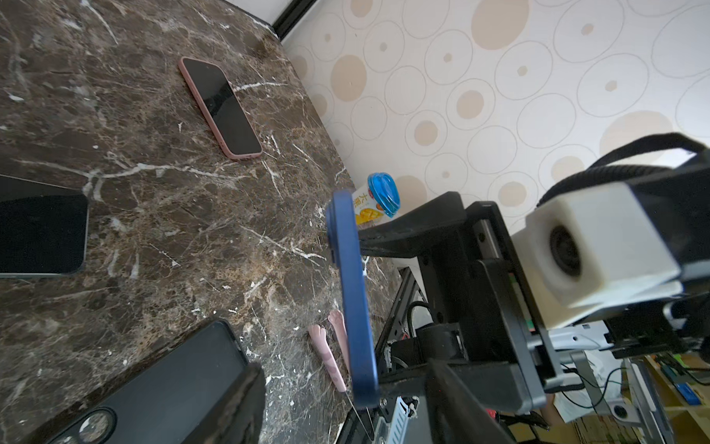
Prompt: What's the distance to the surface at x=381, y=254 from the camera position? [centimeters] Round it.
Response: 19

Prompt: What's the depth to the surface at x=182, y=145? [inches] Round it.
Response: 13

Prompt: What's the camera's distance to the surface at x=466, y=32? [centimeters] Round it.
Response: 59

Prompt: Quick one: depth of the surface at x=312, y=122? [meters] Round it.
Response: 0.64

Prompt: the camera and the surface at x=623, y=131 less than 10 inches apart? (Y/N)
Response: N

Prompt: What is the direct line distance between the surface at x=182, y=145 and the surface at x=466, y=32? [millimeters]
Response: 606

